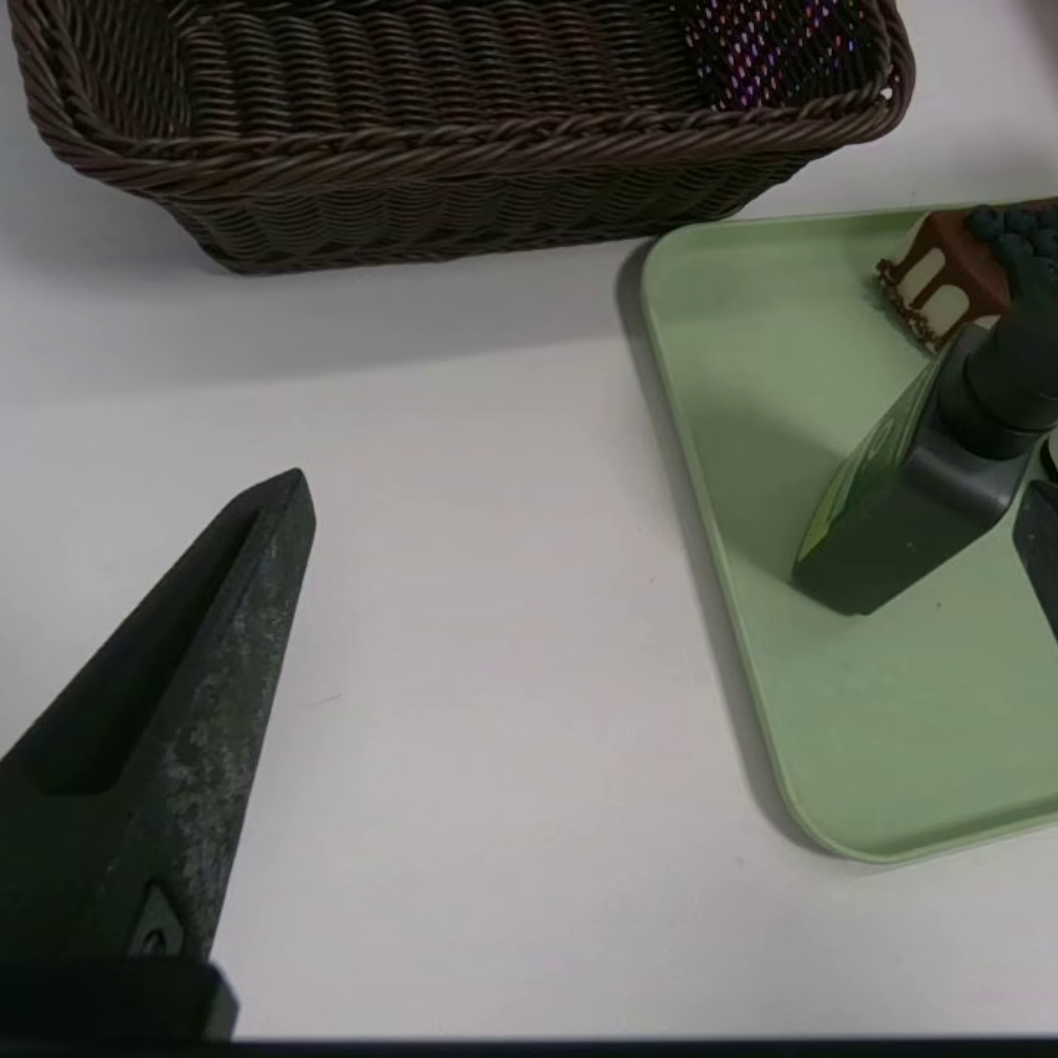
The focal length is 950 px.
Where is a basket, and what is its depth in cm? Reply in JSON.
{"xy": [396, 152], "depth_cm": 29.2}
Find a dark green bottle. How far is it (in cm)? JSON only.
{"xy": [925, 487], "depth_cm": 27.6}
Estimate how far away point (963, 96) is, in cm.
48.7
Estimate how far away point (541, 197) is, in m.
0.358
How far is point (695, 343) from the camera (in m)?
0.399
